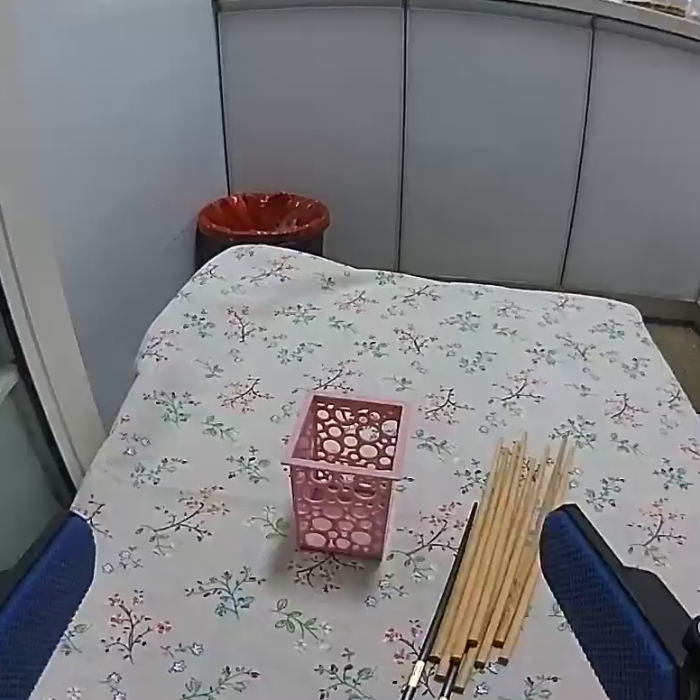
1. How wide is the pink perforated holder, for grasping purposes?
6.9 cm
2. What distance is the pink perforated holder from the camera at?
42.3 cm
3. Along its longest axis, how long is the pink perforated holder?
11.7 cm
